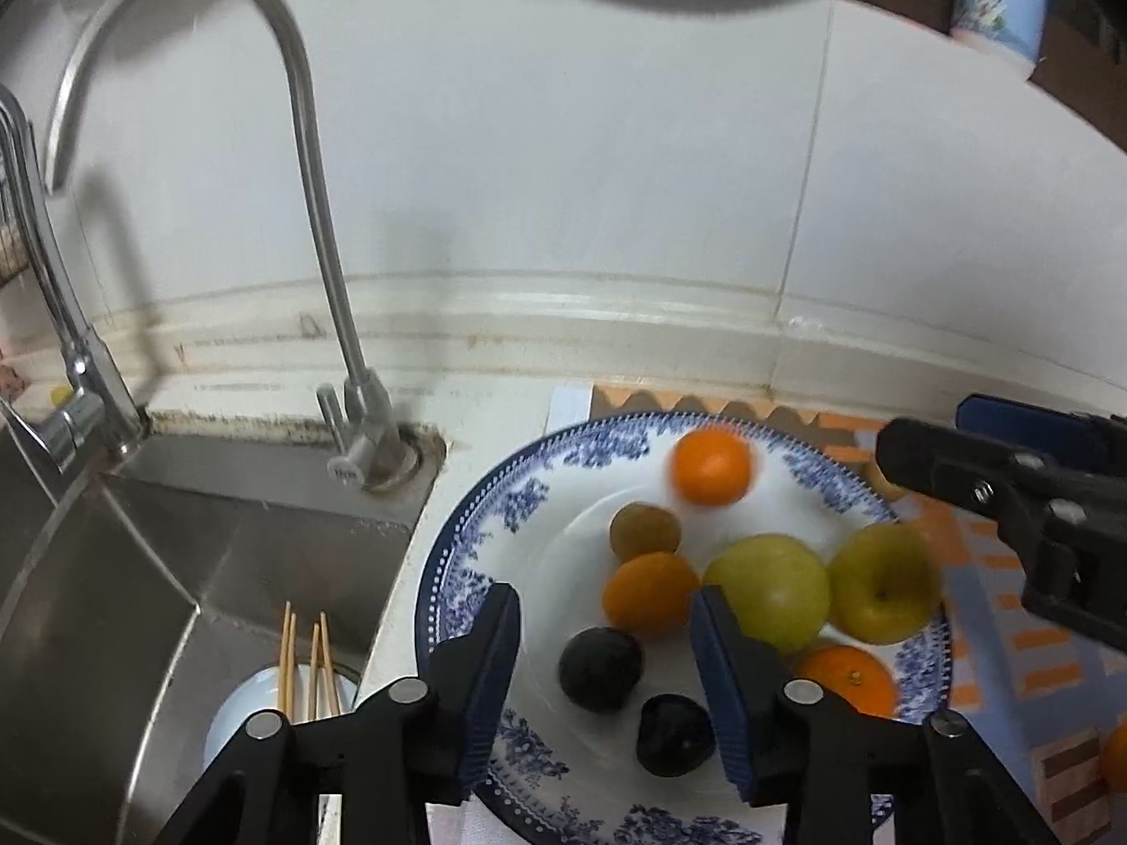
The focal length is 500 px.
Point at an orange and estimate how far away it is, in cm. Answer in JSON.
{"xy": [711, 469], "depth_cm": 21.4}
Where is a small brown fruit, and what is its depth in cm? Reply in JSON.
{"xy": [646, 530], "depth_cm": 19.1}
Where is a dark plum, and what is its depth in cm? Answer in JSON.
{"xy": [601, 669], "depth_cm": 15.0}
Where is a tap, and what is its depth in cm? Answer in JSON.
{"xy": [324, 240], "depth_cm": 16.7}
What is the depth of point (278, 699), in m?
0.266
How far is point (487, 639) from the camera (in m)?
0.091
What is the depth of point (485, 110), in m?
0.206
